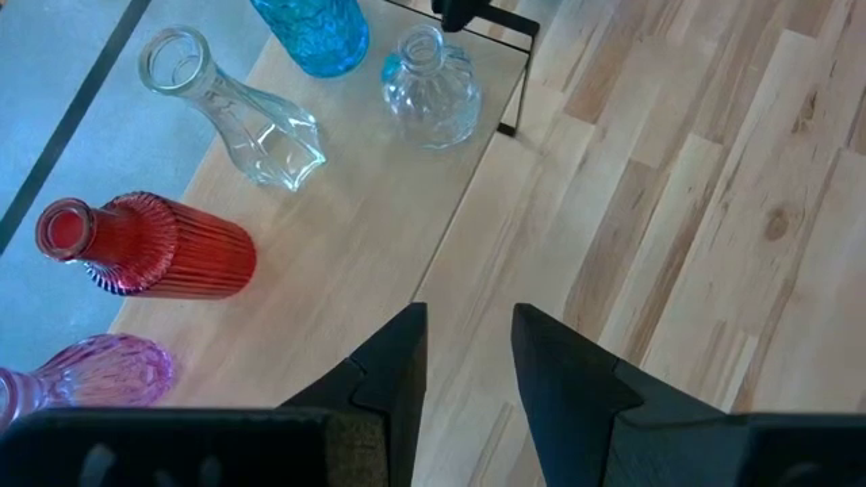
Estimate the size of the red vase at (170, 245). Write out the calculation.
Physical size ≈ 12.5 cm
Endpoints: (37, 240), (254, 249)
Apparent size = √((254 - 37)² + (249 - 240)²) = 217 px
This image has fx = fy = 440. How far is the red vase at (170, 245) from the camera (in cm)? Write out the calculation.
Distance = focal length · physical size / apparent size = 440 · 12.5 / 217 = 25.3 cm
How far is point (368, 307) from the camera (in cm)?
30.7
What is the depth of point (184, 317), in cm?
31.9
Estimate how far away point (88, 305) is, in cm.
140.1
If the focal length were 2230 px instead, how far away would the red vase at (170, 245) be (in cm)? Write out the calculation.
Distance = focal length · physical size / apparent size = 2230 · 12.5 / 217 = 128.5 cm
